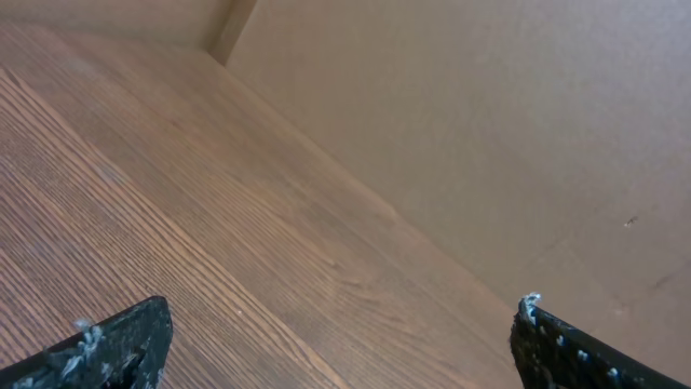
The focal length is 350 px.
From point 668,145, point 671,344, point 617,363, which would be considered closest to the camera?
point 617,363

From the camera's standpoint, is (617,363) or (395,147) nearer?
(617,363)

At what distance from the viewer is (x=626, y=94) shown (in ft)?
1.60

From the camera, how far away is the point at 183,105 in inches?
19.26

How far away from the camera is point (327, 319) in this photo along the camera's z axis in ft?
1.11

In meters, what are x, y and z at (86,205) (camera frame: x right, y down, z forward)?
(-0.212, 0.009, 0.283)

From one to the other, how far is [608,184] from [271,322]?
525 millimetres

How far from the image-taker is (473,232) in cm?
60.9

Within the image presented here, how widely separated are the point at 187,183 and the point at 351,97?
0.35m

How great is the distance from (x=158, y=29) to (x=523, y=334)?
0.70 m

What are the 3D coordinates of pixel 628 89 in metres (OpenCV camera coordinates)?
(0.396, -0.148, 0.487)

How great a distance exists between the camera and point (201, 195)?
371 mm

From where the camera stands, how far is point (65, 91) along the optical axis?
37.2 centimetres

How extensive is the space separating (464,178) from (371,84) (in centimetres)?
22.6

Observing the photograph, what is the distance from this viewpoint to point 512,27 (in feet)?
1.69

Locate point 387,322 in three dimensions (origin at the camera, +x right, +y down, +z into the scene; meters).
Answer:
(0.044, 0.140, 0.386)

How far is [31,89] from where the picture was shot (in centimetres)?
34.7

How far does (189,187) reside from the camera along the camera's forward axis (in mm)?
369

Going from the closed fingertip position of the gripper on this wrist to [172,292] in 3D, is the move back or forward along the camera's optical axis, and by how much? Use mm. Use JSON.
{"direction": "forward", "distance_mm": 173}

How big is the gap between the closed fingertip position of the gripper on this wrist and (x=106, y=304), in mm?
217

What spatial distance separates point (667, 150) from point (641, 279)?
200mm

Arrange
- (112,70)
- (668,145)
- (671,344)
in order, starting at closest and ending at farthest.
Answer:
(112,70) < (668,145) < (671,344)

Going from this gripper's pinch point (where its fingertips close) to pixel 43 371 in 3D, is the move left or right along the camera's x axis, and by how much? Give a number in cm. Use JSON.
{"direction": "left", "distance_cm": 4.9}

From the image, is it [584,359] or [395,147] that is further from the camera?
[395,147]

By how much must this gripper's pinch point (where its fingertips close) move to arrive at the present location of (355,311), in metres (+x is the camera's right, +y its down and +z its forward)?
(0.010, 0.090, 0.276)

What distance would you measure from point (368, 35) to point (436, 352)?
492 mm

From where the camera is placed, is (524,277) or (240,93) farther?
(240,93)
